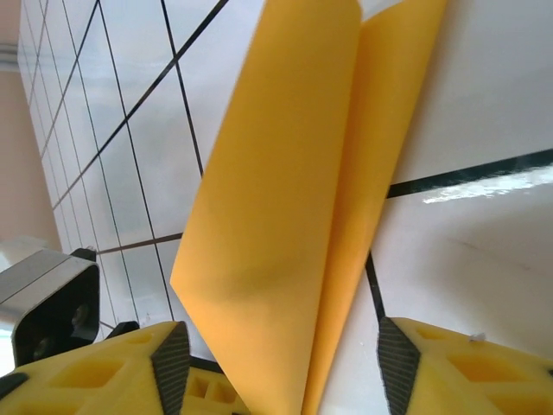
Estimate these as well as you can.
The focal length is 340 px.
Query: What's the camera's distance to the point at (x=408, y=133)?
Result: 10.1 centimetres.
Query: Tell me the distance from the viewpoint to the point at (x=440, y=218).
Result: 9.8 centimetres.
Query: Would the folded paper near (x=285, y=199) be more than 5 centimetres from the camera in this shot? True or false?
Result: True.
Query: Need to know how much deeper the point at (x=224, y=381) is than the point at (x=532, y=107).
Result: 7.9 centimetres.
